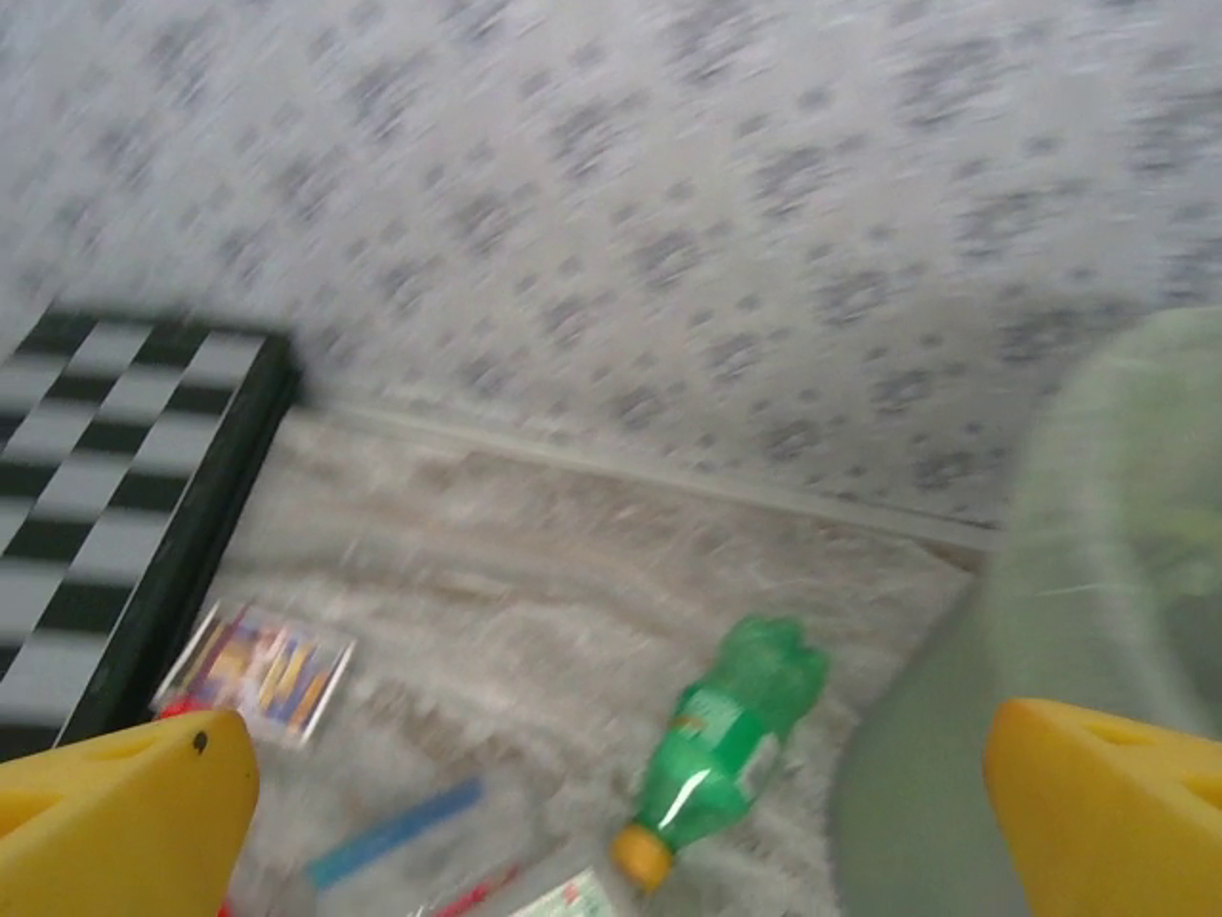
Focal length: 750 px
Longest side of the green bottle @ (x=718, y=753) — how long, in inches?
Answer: ~6.3 in
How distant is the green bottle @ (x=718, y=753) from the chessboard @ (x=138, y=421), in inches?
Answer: ~16.6 in
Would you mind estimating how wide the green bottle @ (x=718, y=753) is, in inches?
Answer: ~2.2 in
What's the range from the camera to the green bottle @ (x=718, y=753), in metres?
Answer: ~0.373 m
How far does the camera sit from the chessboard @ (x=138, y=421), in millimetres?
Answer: ~488 mm
